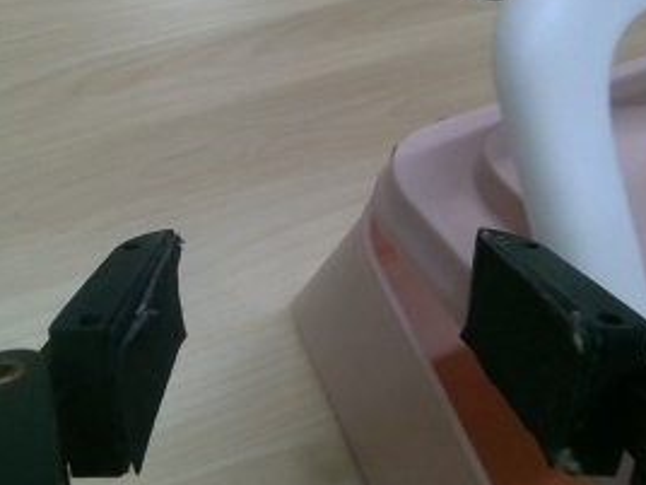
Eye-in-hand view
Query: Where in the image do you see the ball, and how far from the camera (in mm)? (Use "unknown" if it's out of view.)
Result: unknown
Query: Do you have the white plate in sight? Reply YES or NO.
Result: NO.
Query: Locate the white handle and estimate the distance from the camera (mm). (Use "unknown" if it's out of view.)
Result: x=565, y=126, 128 mm
